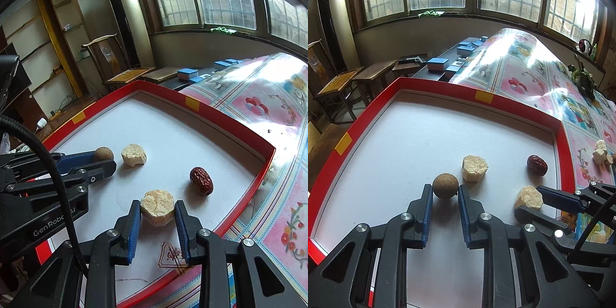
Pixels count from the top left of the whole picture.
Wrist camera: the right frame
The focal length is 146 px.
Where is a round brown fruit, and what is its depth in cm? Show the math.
Pixel: (445, 185)
Opposite edges: (445, 172), (445, 199)
Size in the image = 199 - 172 = 27 px
Physical size: about 2.2 cm
Depth = focal length * physical size / size in the image = 146 * 2.2 / 27 = 11.9 cm
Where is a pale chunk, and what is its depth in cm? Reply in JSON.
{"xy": [474, 167], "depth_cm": 13.0}
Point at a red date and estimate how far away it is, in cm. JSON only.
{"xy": [537, 165], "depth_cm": 13.7}
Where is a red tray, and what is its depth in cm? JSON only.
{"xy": [328, 163], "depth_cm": 12.0}
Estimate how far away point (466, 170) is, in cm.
12.8
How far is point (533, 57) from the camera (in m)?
0.292
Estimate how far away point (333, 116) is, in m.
1.248
